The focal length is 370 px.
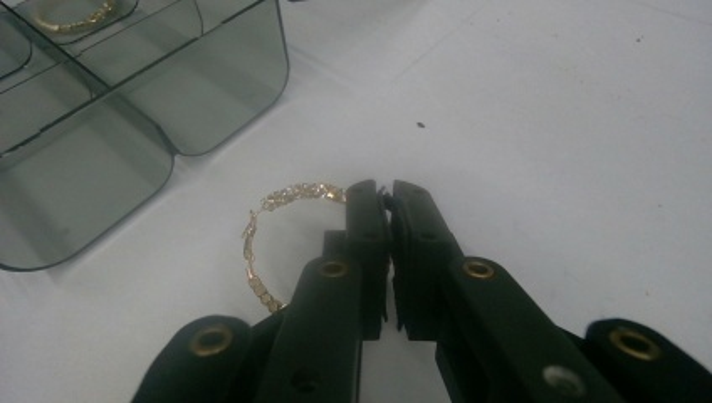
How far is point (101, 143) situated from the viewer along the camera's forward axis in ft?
0.368

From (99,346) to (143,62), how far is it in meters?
0.133

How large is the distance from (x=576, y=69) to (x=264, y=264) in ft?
0.544

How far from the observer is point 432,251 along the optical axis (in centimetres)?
7.5

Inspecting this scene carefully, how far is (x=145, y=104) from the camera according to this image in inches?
4.51

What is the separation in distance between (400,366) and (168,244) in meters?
0.086

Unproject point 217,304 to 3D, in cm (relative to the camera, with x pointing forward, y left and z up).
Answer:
(11.3, 4.3, -3.2)

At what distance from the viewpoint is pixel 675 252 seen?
4.72 inches

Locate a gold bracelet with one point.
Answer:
(256, 244)

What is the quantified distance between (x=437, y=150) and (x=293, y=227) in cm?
6.4

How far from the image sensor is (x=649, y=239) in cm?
12.3

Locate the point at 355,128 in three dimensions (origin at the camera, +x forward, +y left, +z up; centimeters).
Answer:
(15.3, 0.0, 3.0)

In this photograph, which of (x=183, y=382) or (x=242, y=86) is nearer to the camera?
(x=183, y=382)

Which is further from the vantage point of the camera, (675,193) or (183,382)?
(675,193)

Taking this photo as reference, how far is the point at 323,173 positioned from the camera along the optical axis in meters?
0.140

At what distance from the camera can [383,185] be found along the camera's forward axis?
13.7 cm

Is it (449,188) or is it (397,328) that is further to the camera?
(449,188)

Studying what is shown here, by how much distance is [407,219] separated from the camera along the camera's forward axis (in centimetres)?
8.5
